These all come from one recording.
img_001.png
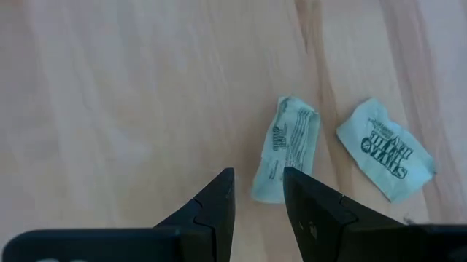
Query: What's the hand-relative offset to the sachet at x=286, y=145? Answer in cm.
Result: 1.7 to the right, 0.7 up, 1.9 forward
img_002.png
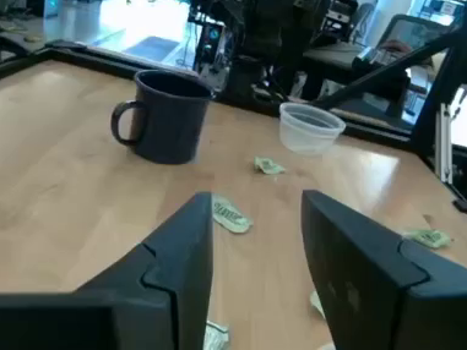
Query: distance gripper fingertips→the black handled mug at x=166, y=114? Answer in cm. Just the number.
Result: 36.9
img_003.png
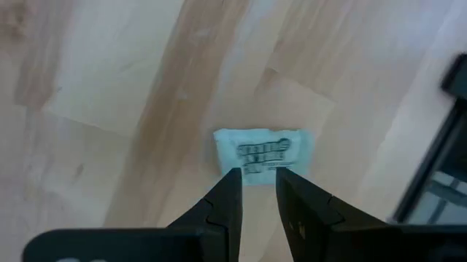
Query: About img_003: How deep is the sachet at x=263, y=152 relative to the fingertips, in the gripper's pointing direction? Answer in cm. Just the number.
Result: 2.5
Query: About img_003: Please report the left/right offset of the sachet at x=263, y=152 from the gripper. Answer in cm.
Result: 0.6 to the right
